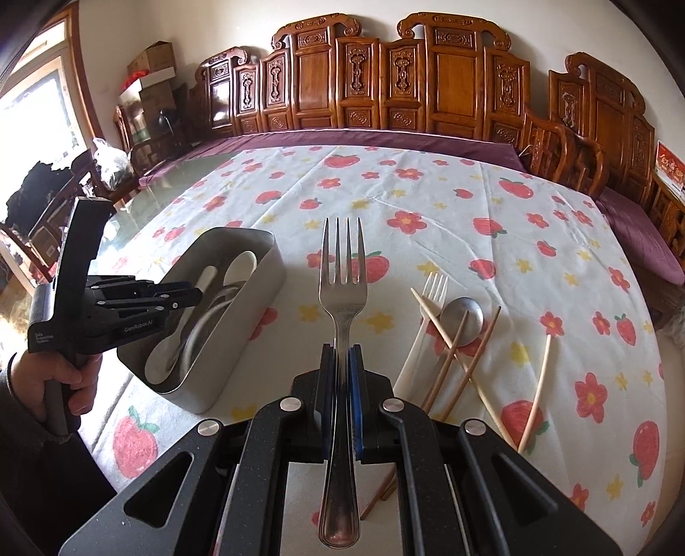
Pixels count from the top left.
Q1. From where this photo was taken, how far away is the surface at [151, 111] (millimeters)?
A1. The surface at [151, 111] sits about 1169 mm away.

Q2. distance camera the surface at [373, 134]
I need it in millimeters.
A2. The camera is 1007 mm from the surface at [373, 134].

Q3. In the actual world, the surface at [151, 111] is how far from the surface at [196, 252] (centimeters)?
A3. Around 187.2 cm.

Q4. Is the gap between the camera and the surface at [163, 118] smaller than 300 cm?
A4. Yes

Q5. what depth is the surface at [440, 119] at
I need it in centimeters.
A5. Roughly 95.0 cm.

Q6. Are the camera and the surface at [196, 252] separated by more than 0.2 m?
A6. Yes

